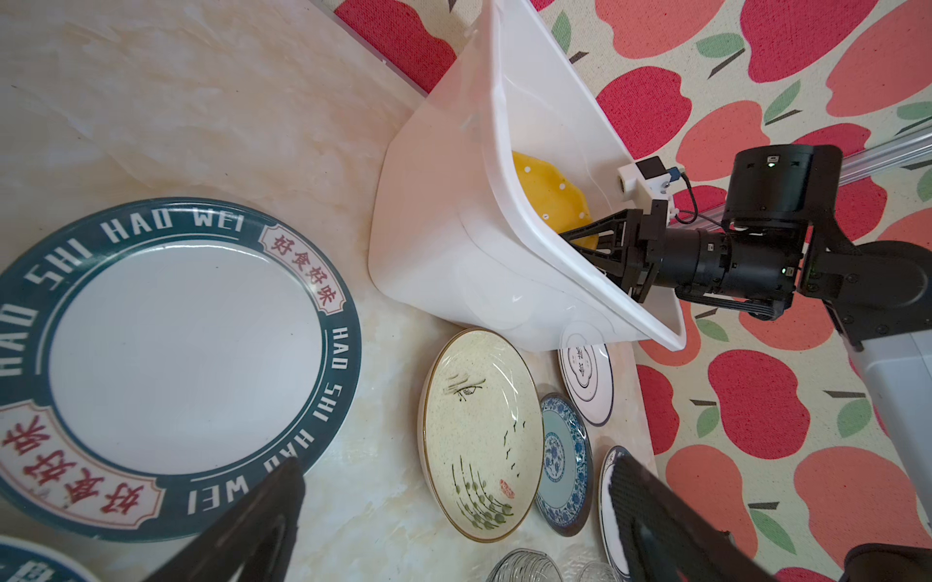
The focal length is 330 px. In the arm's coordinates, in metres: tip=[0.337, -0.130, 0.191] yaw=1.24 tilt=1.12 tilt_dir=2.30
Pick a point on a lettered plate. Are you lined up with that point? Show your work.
Lettered plate: at (179, 322)
Spot straight below the gripper: (268, 458)
Gap right in the image ≈ -0.064 m
Gap up in the image ≈ 0.070 m
Image right, in the arm's axes = (cos(yaw), sin(yaw)) = (cos(1.24), sin(1.24)) = (0.325, 0.946)
Image up, in the arm's axes = (-sin(yaw), cos(yaw)) = (-0.946, 0.325)
Move = gap right × image right + gap up × image up = -0.064 × (0.325, 0.946) + 0.070 × (-0.946, 0.325) = (-0.087, -0.038) m
New position = tip + move = (0.337, -0.130) + (-0.087, -0.038) = (0.250, -0.168) m
Distance to move = √((-0.087)² + (-0.038)²) = 0.095 m
Lined up (within 0.02 m)? 0.095 ≥ 0.02, so no
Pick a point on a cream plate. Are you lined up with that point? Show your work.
Cream plate: at (480, 425)
Spot straight below the gripper: (268, 458)
Gap right in the image ≈ 0.198 m
Gap up in the image ≈ 0.025 m
Image right, in the arm's axes = (cos(yaw), sin(yaw)) = (cos(1.24), sin(1.24)) = (0.325, 0.946)
Image up, in the arm's axes = (-sin(yaw), cos(yaw)) = (-0.946, 0.325)
Move = gap right × image right + gap up × image up = 0.198 × (0.325, 0.946) + 0.025 × (-0.946, 0.325) = (0.041, 0.195) m
New position = tip + move = (0.337, -0.130) + (0.041, 0.195) = (0.378, 0.065) m
Distance to move = √(0.041² + 0.195²) = 0.199 m
Lined up (within 0.02 m)? 0.199 ≥ 0.02, so no
